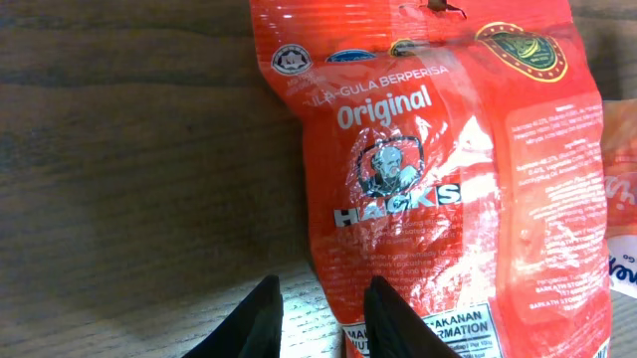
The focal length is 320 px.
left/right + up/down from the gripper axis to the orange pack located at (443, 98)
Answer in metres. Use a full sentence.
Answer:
The in-plane displacement from the gripper axis to the orange pack located at (443, 98) amounts to 0.033 metres to the right and 0.054 metres up.
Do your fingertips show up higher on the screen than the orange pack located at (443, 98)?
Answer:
No.
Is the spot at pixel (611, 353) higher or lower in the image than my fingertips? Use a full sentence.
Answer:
In the image, the spot at pixel (611, 353) appears lower than the fingertips.
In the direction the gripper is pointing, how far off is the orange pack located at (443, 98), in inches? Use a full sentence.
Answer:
For the fingertips to be even with the orange pack located at (443, 98), the arm must advance 0.6 inches.
